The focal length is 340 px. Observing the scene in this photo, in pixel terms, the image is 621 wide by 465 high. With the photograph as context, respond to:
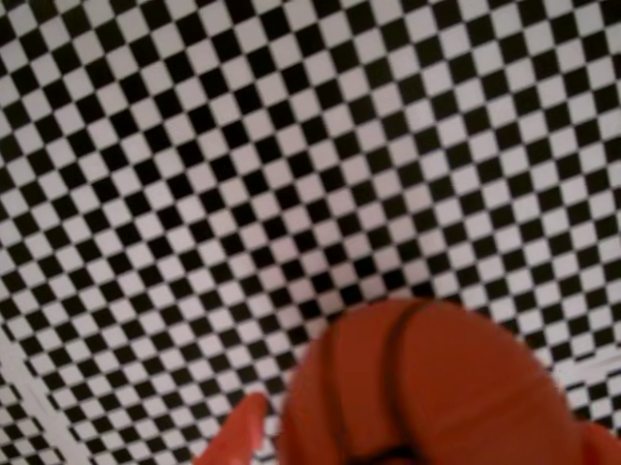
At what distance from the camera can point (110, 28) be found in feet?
0.327

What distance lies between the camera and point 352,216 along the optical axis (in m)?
0.114

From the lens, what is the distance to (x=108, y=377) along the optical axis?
0.129 meters

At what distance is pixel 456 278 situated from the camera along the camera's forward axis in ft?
0.388

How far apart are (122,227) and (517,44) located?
5.38 inches

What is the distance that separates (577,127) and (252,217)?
107mm

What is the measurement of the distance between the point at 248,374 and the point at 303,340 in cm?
2.5

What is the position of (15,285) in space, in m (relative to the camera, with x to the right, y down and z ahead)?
(-0.105, 0.017, 0.120)

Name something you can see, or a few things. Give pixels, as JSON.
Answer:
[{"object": "basketball", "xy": [437, 387]}]

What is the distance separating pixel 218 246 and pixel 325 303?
0.141ft

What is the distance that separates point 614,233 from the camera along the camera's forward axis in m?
0.114

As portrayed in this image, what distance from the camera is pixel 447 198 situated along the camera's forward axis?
0.111 m

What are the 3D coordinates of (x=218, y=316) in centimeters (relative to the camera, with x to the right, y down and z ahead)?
(-3.3, 2.9, 12.3)

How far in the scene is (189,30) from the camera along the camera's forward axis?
3.93 inches

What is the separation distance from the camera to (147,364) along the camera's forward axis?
0.128 meters
